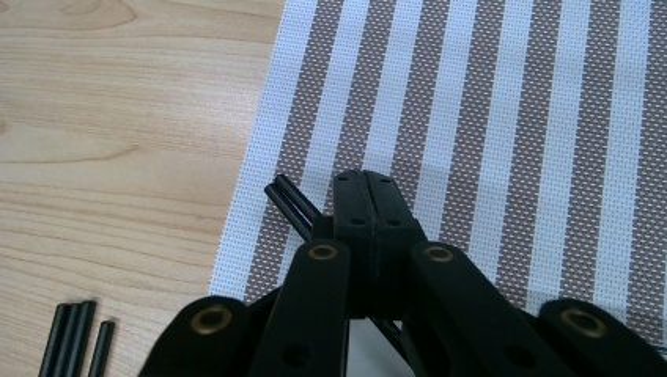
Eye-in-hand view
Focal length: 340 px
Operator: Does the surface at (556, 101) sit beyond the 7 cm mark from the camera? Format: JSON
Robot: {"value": true}
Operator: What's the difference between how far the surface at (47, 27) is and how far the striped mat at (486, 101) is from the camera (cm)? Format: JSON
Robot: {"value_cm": 2}
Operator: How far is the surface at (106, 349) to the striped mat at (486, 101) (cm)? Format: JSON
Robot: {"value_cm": 18}
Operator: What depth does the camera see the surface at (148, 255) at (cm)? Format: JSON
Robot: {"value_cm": 14}
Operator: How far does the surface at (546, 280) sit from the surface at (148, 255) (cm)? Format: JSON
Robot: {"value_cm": 15}
